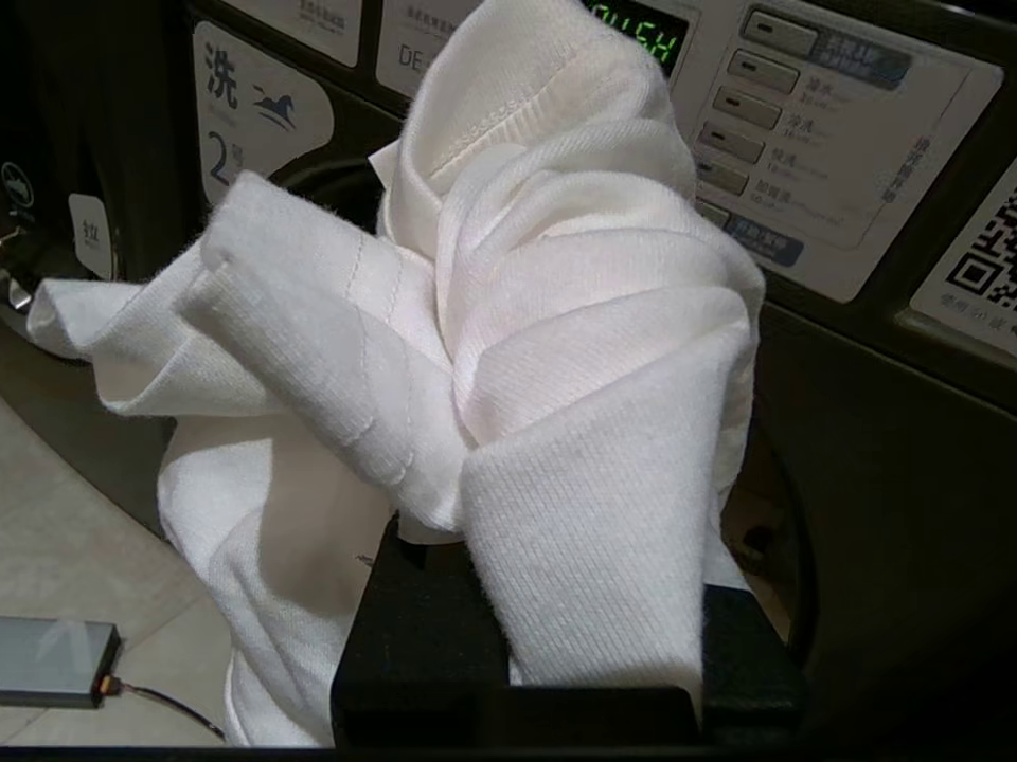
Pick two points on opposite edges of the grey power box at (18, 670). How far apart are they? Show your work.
Real size ≈ 10.9 cm
Edges: (18, 705), (20, 618)
Apparent size = √((20 - 18)² + (705 - 618)²) = 87 px
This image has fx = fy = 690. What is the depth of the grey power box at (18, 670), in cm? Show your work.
Depth = focal length · real size / apparent size = 690 · 10.9 / 87 = 86.4 cm
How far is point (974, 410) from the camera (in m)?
0.302
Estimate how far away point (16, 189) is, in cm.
79.7
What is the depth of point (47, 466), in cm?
116.7
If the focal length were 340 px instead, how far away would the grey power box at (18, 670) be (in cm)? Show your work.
Depth = focal length · real size / apparent size = 340 · 10.9 / 87 = 42.6 cm
